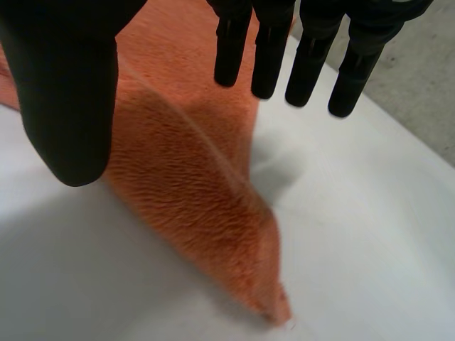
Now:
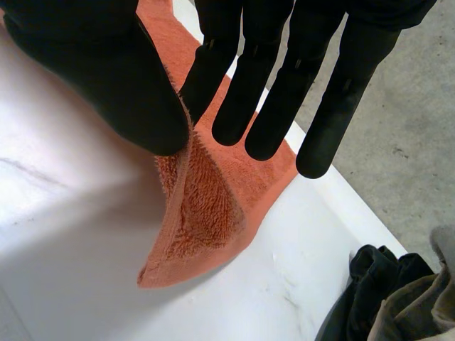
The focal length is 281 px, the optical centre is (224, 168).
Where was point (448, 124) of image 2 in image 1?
out of view
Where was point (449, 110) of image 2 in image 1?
out of view
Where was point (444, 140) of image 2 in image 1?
out of view
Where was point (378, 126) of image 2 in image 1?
out of view
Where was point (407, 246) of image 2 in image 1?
out of view
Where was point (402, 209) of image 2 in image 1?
out of view
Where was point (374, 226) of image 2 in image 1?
out of view
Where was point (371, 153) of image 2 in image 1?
out of view
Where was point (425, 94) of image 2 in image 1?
out of view
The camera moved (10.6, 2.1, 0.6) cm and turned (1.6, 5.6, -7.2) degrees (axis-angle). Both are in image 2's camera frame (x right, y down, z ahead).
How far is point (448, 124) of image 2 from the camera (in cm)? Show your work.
Same point in image 1: out of view, so can't triangulate
Depth by eye ≈ 46.2 cm
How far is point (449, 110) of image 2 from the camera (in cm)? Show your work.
Same point in image 1: out of view, so can't triangulate
Depth by eye ≈ 45.7 cm
